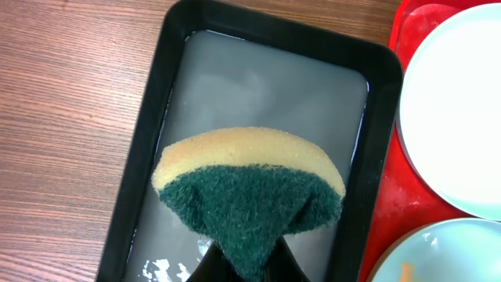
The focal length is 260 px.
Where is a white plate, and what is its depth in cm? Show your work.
Position in the image: (449, 112)
Edges: (449, 19), (449, 202)
Size in the image = 202 - 19 = 183 px
Actual size ≈ 16.5 cm
Depth = focal length · actual size / size in the image = 260 · 16.5 / 183 = 23.4 cm
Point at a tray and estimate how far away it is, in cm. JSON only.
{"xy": [240, 27], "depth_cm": 21.2}
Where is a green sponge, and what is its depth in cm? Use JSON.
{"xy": [247, 181], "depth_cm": 6.1}
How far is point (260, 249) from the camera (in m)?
0.065
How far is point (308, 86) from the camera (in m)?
0.229
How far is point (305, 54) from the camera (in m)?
0.226
